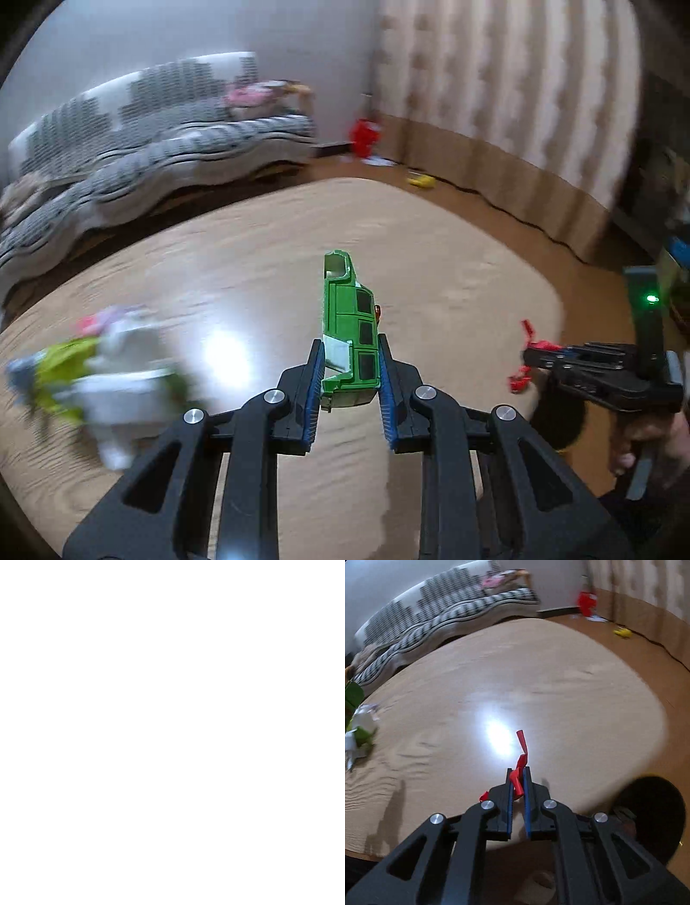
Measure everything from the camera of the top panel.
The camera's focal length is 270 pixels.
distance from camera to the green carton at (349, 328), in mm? 107
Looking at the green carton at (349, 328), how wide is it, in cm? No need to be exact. 2
